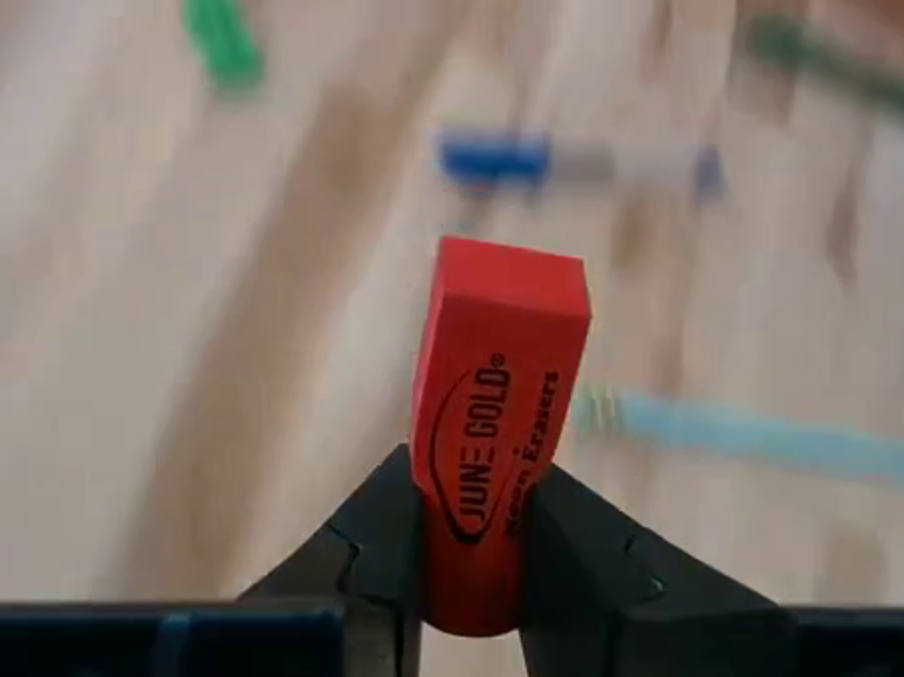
gripper opening for the red eraser (m) ... 0.02
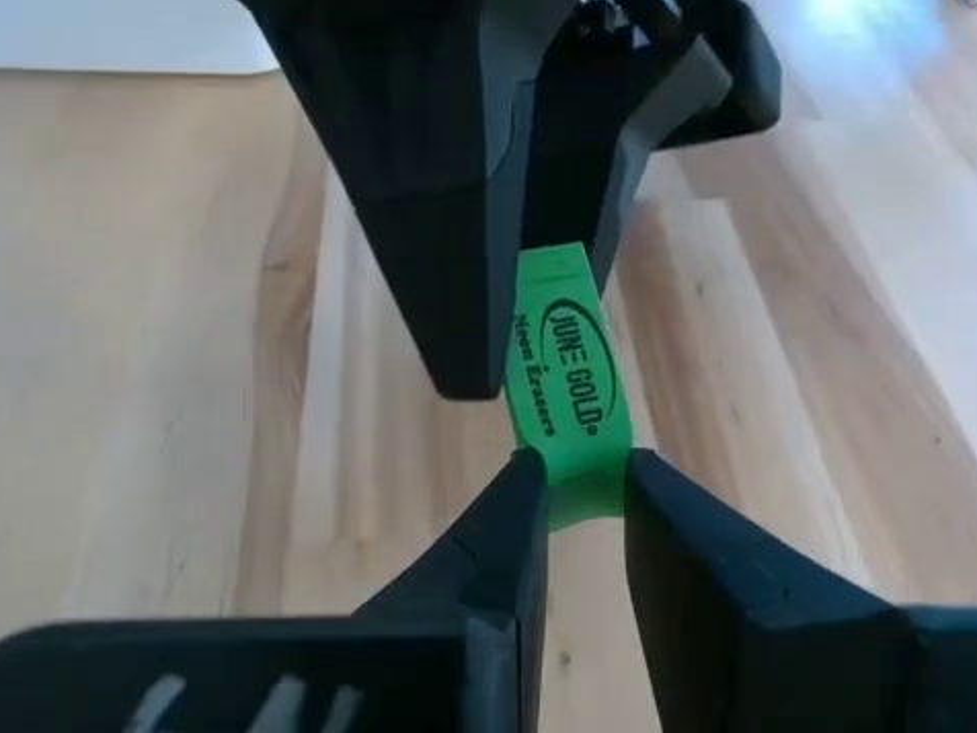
gripper opening for the flat green eraser (m) ... 0.02
